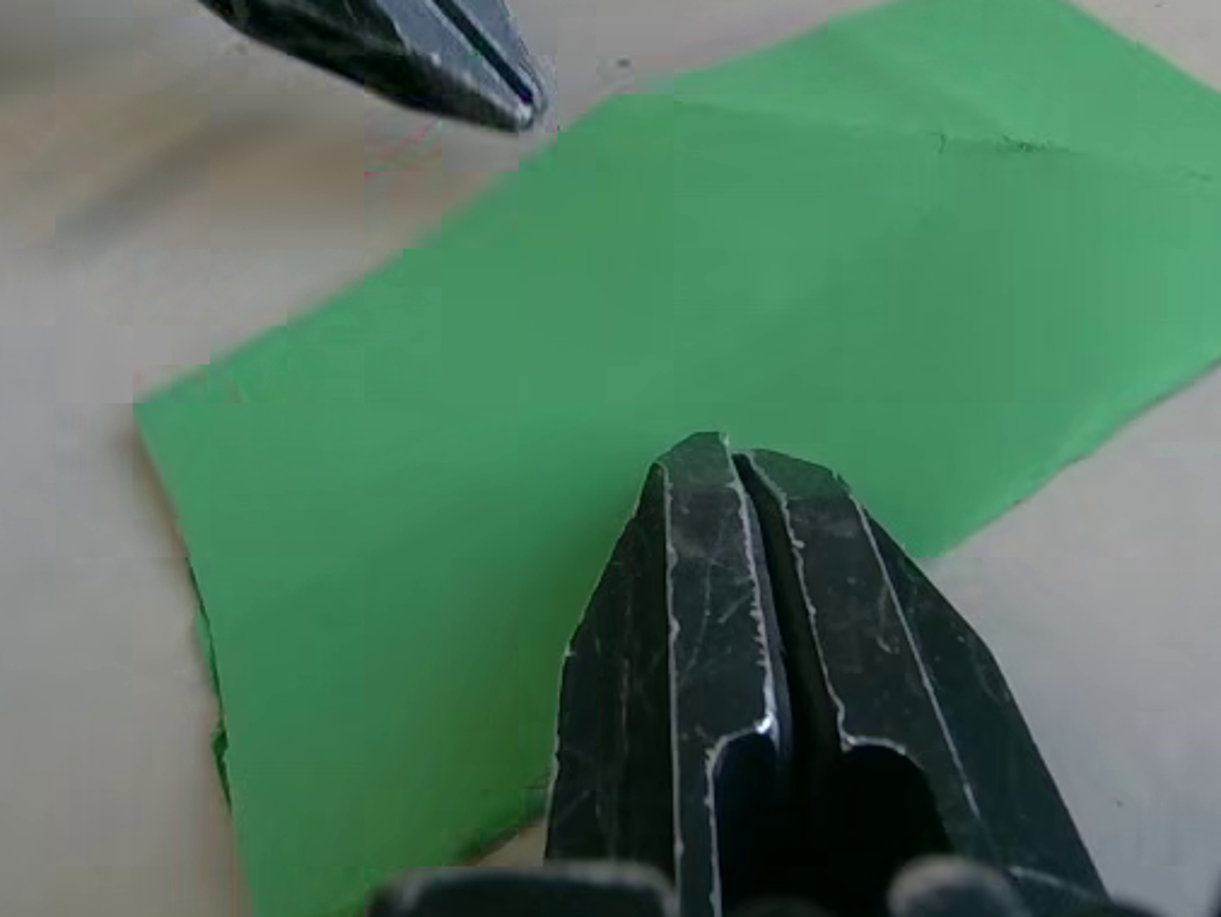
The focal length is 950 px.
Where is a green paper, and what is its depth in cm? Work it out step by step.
Pixel: (910, 244)
Edge pixels: (218, 680), (1175, 72)
Size in the image = √((1175 - 218)² + (680 - 72)²) = 1134 px
Real size ≈ 14.8 cm
Depth = focal length · real size / size in the image = 950 · 14.8 / 1134 = 12.4 cm
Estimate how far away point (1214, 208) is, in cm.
12.2
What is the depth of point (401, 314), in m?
0.126
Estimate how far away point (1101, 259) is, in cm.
11.8
